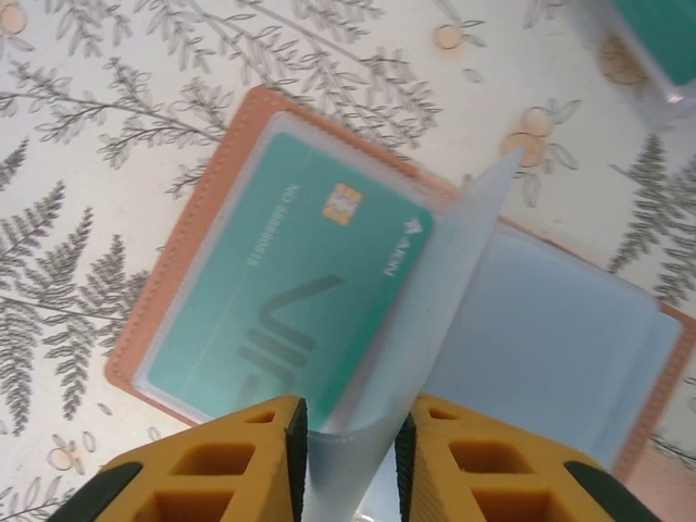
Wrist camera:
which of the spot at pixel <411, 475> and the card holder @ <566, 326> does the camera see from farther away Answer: card holder @ <566, 326>
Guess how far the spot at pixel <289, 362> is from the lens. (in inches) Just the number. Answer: 5.3
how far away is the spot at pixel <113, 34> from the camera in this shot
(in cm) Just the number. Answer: 13.8
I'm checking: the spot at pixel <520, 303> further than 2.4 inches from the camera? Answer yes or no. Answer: Yes.
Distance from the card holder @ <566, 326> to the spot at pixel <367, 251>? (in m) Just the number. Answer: 0.066
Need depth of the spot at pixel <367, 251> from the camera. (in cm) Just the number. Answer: 13.4
